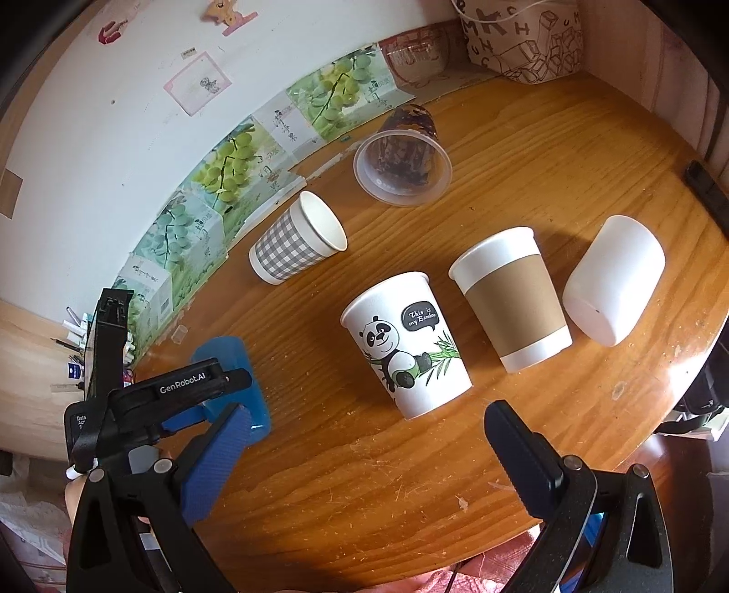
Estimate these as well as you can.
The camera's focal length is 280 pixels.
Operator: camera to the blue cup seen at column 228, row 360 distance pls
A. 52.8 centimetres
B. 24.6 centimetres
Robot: B
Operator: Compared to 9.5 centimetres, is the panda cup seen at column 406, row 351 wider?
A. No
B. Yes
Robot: A
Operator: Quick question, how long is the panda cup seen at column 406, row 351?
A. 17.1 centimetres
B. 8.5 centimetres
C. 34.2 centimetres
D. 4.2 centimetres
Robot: B
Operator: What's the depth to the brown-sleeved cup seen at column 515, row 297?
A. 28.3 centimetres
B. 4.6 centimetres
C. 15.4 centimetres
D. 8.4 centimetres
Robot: C
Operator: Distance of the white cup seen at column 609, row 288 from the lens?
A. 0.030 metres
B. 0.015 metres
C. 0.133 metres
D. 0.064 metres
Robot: C
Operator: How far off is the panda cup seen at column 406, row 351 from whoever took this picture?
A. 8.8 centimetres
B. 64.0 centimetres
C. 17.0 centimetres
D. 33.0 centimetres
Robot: C
